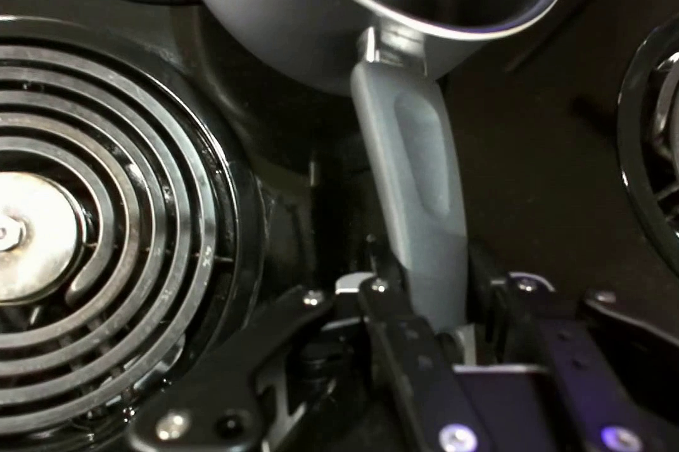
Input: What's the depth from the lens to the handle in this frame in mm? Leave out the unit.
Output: 159
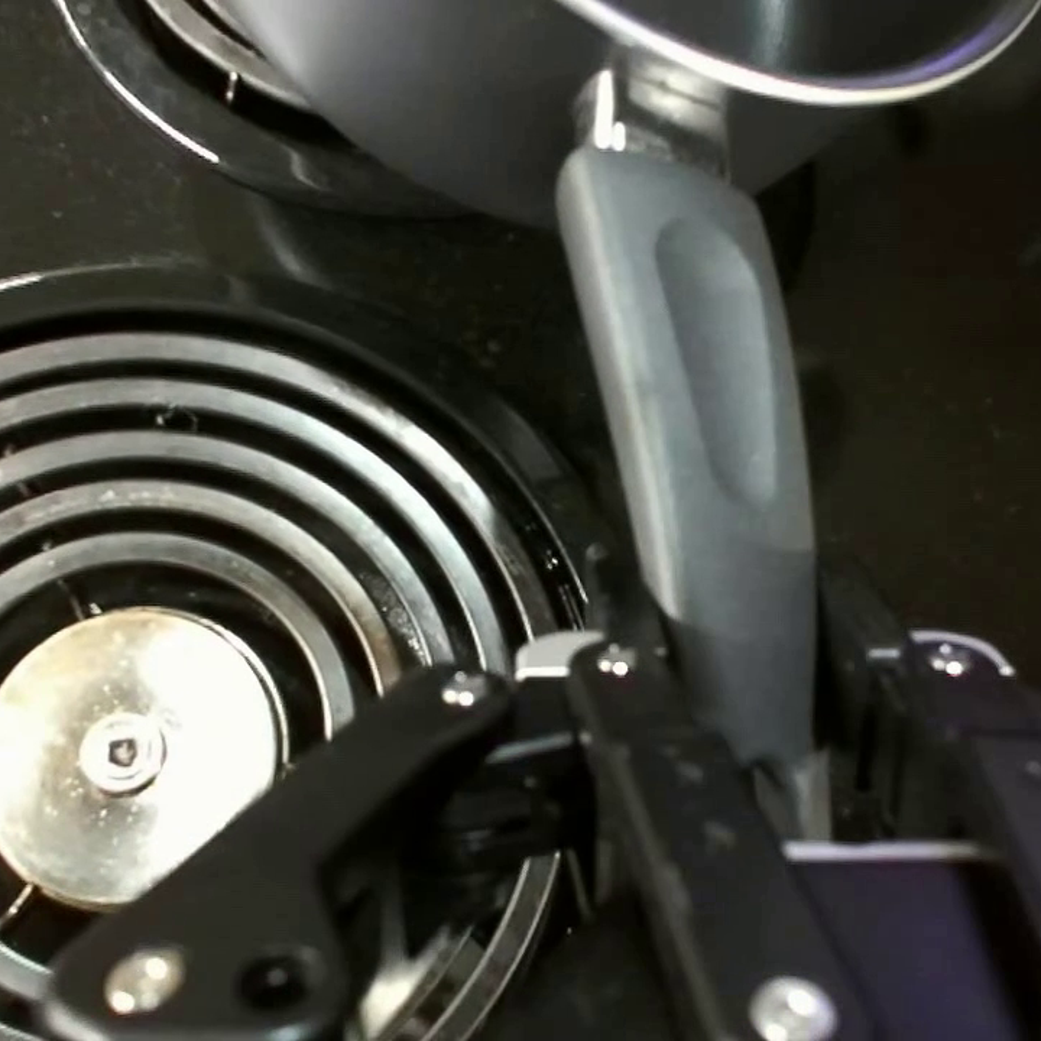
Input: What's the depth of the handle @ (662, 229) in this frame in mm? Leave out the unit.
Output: 168
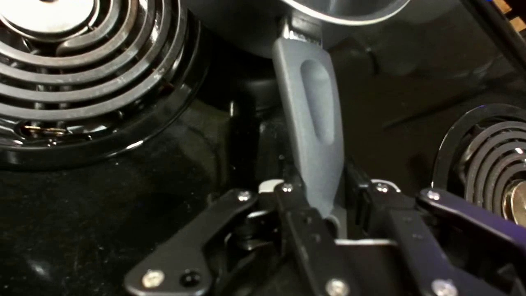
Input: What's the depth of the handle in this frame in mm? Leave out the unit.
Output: 161
